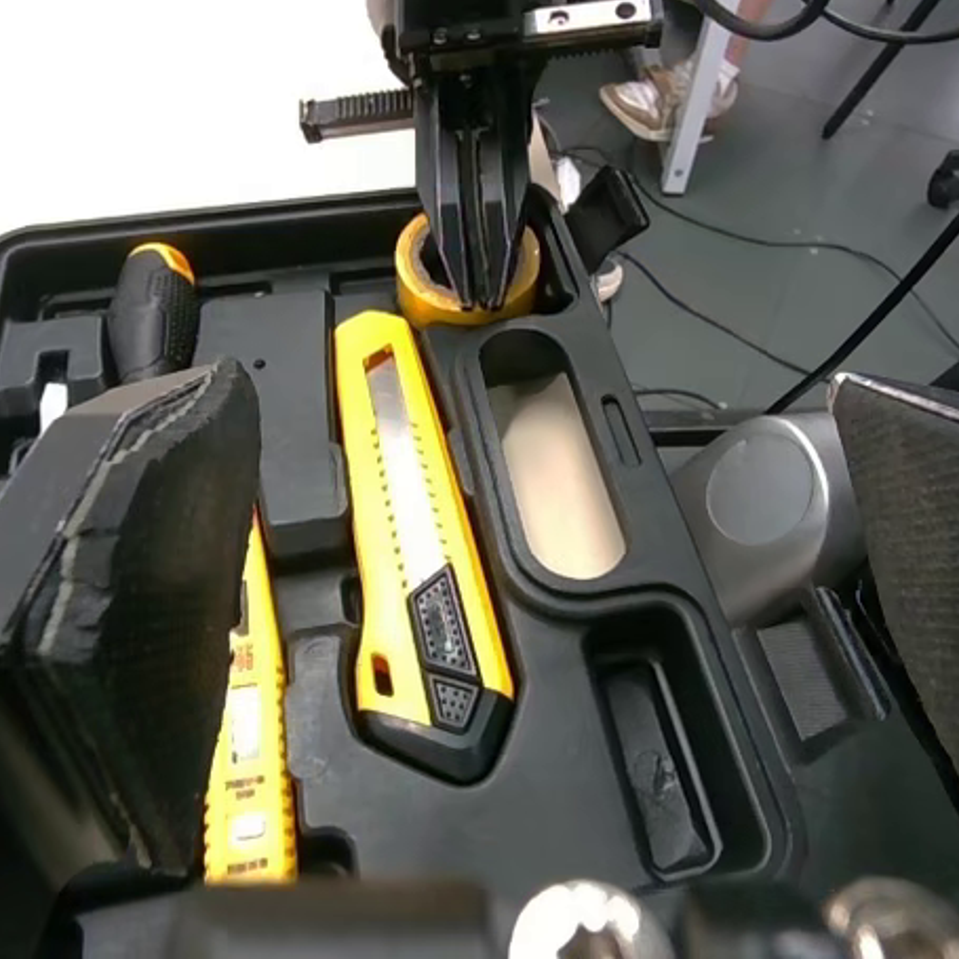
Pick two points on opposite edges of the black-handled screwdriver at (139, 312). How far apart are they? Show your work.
True size ≈ 2.6 cm
Edge pixels: (106, 318), (198, 304)
Size in pixels = √((198 − 106)² + (318 − 304)²) = 93 px
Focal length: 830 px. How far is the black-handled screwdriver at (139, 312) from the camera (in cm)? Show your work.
Distance = focal length × true size / size in pixels = 830 × 2.6 / 93 = 23.2 cm
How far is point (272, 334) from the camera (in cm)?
24.8
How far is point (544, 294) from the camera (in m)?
0.273
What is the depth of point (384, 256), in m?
0.279
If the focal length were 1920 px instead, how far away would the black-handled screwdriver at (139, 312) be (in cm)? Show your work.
Distance = focal length × true size / size in pixels = 1920 × 2.6 / 93 = 53.7 cm
